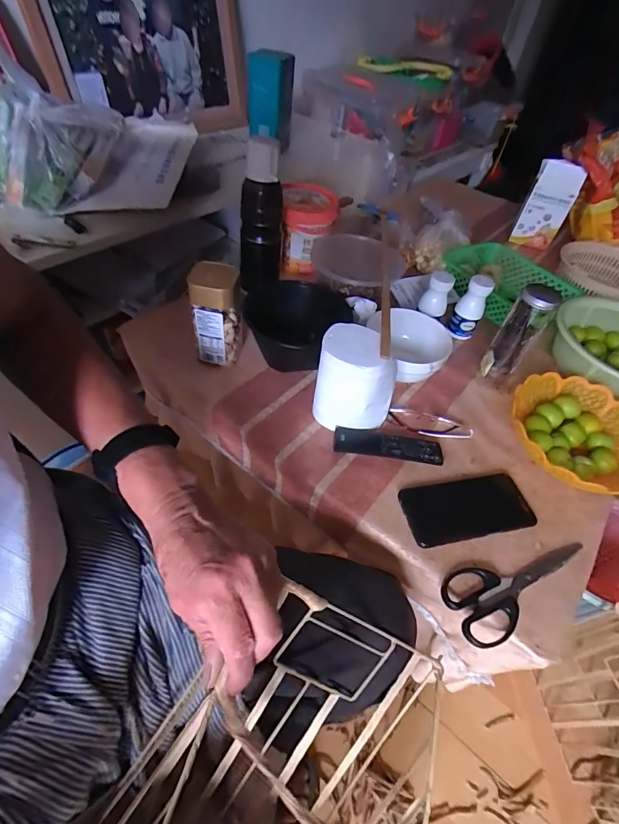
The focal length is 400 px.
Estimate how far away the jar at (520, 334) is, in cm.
62.3
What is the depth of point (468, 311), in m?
0.68
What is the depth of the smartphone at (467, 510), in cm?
50.3
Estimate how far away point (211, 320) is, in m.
0.55
